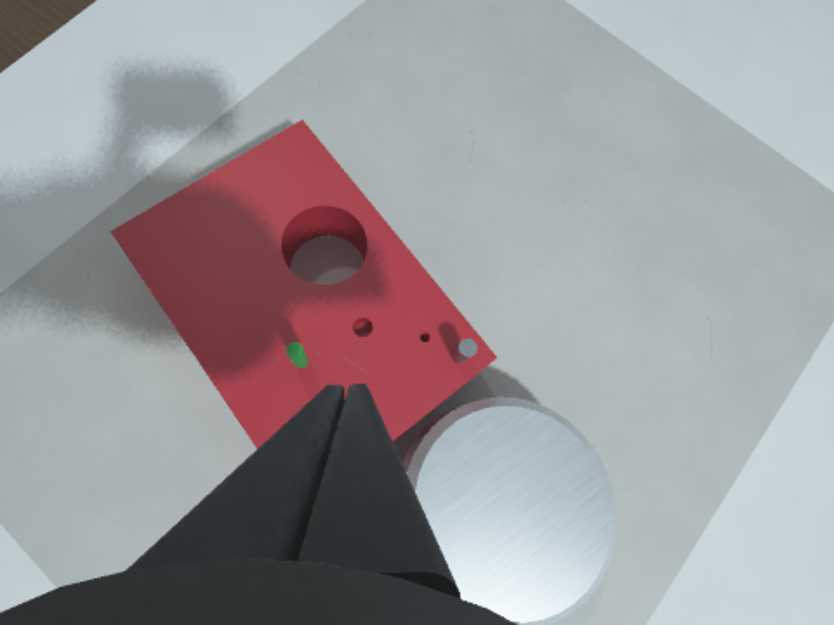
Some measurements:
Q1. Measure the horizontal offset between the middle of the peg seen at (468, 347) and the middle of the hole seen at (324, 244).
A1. approximately 3.0 inches

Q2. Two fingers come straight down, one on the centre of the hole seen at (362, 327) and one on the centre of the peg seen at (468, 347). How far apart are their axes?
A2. approximately 1.7 inches

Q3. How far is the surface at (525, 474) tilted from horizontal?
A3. approximately 0 degrees

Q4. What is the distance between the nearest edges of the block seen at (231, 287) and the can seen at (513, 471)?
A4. approximately 0.2 inches

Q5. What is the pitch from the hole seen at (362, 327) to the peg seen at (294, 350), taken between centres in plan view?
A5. approximately 1.2 inches

